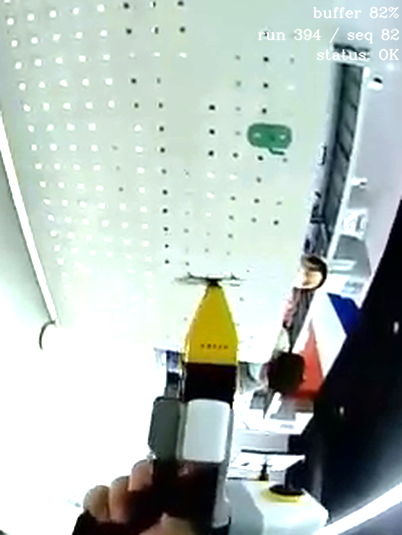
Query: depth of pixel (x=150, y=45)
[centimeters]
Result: roughly 31.1 centimeters
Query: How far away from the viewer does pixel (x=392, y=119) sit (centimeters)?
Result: roughly 258.9 centimeters
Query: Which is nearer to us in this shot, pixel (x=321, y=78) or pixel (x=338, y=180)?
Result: pixel (x=321, y=78)
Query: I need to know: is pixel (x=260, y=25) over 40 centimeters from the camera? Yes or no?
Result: no
